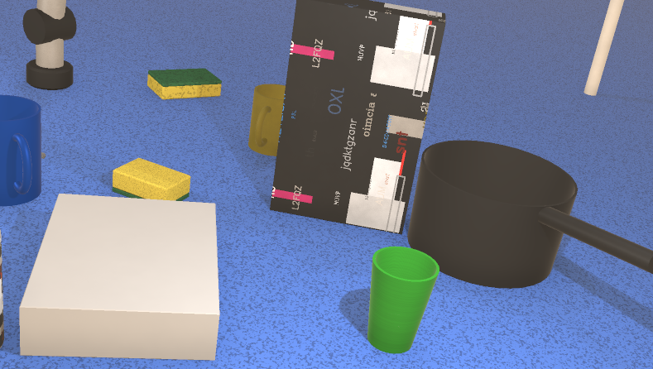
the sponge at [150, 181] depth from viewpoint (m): 1.0
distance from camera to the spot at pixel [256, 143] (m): 1.3
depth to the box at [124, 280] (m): 0.8
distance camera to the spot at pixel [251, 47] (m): 1.8
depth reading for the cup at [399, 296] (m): 0.8
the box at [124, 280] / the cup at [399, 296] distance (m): 0.3
